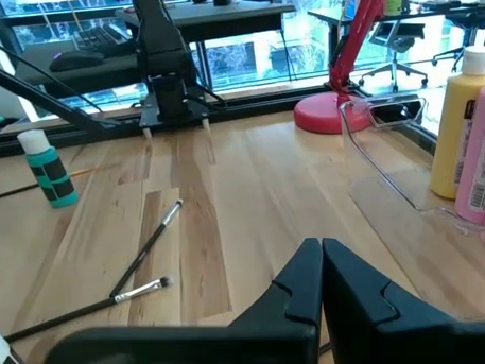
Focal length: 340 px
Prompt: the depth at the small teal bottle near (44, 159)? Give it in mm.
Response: 415 mm

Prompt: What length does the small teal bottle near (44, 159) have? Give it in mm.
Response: 101 mm

